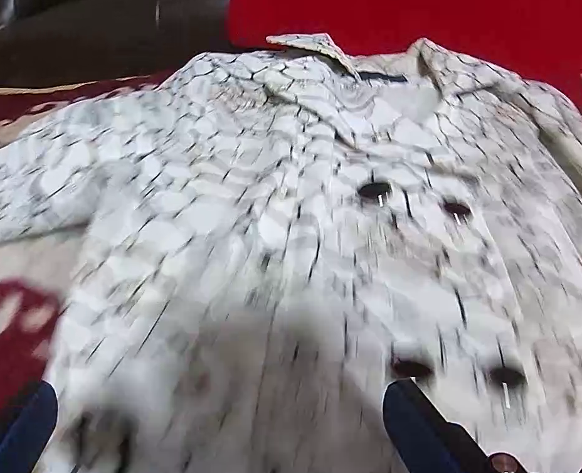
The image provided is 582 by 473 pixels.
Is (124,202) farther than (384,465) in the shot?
Yes

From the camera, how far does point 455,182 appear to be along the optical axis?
10.48 inches

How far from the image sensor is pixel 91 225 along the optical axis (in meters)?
0.23

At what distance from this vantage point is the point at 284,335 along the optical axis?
174 mm

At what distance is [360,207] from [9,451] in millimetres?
217

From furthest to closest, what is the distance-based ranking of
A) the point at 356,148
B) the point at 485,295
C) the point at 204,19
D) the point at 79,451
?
the point at 204,19 > the point at 356,148 > the point at 485,295 > the point at 79,451

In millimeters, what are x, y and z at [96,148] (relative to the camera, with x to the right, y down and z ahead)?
(-145, -71, 262)

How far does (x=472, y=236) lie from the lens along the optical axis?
0.741 ft

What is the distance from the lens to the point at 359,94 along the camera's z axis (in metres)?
0.35

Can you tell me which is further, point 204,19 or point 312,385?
point 204,19

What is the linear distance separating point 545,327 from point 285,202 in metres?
0.17

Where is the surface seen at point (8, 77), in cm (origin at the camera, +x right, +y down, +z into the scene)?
(-55.6, -35.0, 58.4)

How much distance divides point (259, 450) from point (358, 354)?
0.06m

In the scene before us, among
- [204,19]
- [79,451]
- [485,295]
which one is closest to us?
[79,451]

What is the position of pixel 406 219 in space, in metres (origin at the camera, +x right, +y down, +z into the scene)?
(0.073, -0.012, 0.235)

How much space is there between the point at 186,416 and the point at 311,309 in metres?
0.08

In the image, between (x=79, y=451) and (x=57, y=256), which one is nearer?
(x=79, y=451)

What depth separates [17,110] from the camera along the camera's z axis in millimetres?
465

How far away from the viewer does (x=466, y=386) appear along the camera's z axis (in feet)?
0.53

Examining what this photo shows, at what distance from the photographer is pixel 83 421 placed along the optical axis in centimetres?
14.4

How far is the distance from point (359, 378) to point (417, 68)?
0.39 metres

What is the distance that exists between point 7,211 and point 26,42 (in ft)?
1.97

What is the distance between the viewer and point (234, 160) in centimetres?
27.9
